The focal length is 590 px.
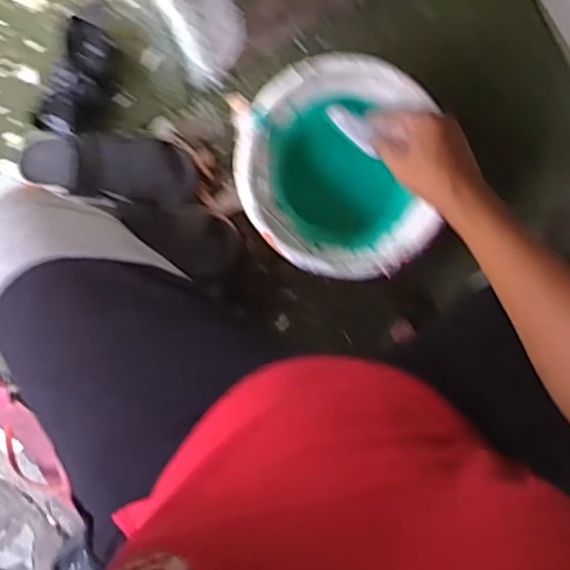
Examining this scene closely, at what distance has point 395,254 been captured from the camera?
0.686 metres

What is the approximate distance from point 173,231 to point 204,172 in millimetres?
93

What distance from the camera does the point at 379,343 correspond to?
0.852 meters

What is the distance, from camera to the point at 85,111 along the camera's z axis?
0.749 m

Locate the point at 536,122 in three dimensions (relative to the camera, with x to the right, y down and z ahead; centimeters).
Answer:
(35.8, -23.0, 82.1)

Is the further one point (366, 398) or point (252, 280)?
point (252, 280)

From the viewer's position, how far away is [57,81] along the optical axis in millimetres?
733

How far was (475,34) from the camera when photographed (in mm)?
805

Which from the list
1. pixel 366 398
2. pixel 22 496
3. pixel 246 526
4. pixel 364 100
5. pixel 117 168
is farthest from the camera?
pixel 22 496

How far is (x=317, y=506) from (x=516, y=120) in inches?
26.74

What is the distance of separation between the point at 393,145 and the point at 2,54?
591 millimetres

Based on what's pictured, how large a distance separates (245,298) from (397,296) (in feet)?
0.700

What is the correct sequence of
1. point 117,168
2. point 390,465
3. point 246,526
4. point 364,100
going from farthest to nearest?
1. point 117,168
2. point 364,100
3. point 390,465
4. point 246,526

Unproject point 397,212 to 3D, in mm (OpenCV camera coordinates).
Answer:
(147, -95, 768)

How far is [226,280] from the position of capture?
812 millimetres

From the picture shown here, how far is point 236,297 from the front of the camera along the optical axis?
82.4 cm

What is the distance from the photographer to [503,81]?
819 mm

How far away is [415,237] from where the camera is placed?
2.248 feet

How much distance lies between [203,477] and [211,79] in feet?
1.892

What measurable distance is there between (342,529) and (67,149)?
0.640m

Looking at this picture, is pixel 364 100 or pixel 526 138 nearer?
pixel 364 100

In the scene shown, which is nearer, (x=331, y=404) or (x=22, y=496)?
(x=331, y=404)

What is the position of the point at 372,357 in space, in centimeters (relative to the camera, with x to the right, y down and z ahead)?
(12.7, 10.4, 85.6)
